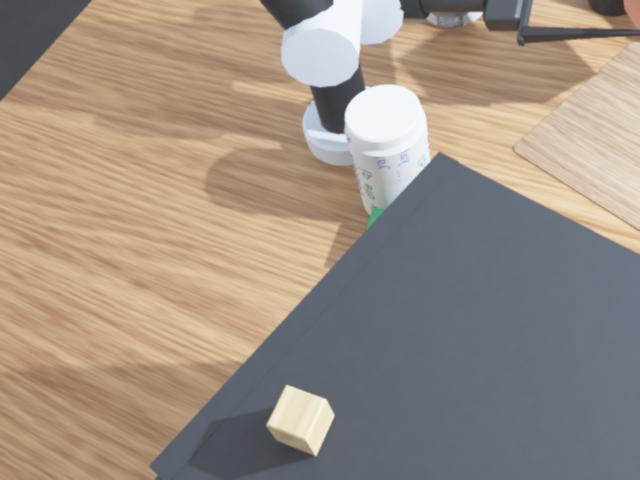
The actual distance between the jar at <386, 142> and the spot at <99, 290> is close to 0.393 meters.
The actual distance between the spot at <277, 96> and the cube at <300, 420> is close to 0.694 meters.
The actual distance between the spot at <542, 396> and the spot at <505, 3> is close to 0.517 meters.
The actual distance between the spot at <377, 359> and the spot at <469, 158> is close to 0.516 meters.
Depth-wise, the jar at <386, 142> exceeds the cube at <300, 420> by 0.355 meters.
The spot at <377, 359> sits 0.453 meters from the camera.
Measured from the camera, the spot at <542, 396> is 0.421 meters away.
